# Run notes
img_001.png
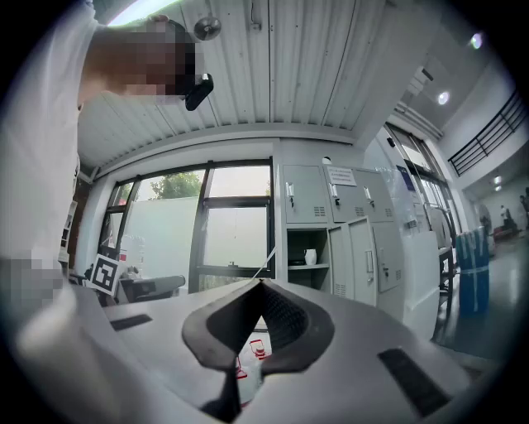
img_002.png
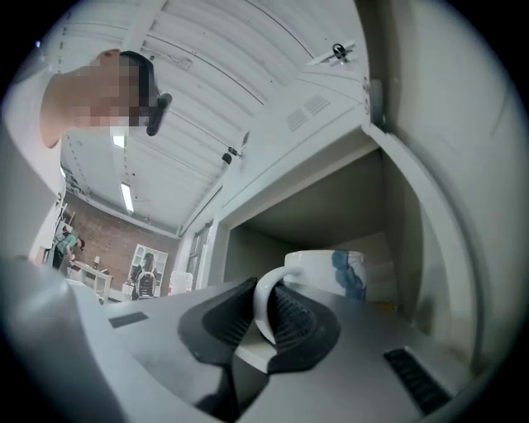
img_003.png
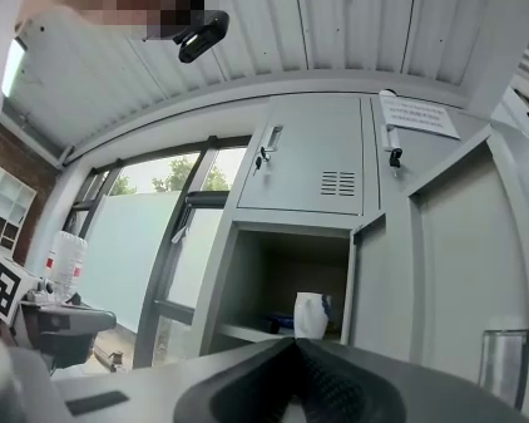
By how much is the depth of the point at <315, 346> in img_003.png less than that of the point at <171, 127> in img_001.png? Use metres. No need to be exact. 1.3 m
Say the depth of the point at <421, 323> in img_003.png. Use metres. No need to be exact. ~0.1 m
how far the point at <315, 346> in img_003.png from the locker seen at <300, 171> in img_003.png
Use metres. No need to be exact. ~0.4 m
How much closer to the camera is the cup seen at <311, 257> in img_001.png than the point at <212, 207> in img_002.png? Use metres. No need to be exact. 1.6 m
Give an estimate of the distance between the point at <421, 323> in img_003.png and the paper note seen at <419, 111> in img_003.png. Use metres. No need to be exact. ~0.6 m
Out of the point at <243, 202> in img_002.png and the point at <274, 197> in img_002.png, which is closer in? the point at <274, 197> in img_002.png
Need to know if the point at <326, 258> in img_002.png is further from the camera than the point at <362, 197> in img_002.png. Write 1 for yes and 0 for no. 0
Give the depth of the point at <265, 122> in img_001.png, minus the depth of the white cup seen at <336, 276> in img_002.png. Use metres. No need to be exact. 1.4 m
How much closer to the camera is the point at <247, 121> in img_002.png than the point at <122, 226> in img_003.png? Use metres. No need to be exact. 0.4 m
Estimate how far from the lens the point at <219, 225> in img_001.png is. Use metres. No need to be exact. ~1.4 m
